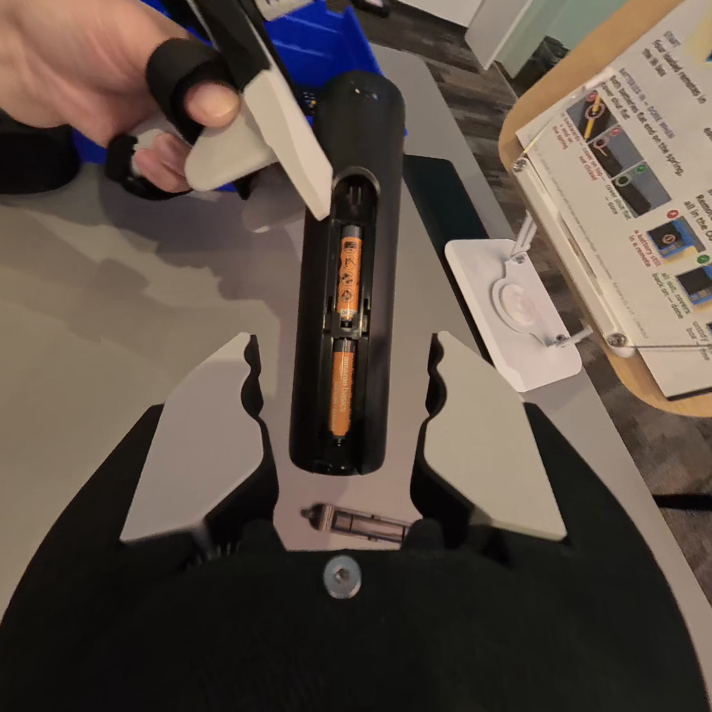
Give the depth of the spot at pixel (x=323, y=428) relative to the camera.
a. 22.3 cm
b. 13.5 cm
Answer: b
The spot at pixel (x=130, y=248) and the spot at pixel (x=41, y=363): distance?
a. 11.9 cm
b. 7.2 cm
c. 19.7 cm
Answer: a
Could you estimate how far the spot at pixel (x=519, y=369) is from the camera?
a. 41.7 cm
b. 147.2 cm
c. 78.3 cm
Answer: a
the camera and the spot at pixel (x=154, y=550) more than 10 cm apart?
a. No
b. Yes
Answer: a
